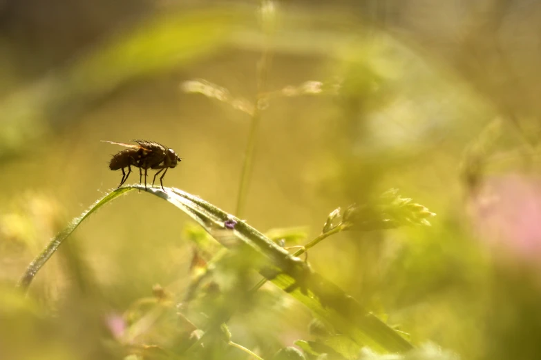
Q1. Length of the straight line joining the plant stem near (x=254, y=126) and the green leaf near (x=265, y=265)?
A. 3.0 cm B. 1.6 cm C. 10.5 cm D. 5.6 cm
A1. A.

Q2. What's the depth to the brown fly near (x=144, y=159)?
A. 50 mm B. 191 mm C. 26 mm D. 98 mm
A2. D.

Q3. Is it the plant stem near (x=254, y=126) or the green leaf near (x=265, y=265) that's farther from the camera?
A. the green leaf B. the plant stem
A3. B.

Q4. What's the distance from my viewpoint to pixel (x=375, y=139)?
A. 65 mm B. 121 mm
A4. B.

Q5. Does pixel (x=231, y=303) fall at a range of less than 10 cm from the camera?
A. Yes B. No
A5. A.

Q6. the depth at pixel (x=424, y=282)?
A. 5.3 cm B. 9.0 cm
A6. B.

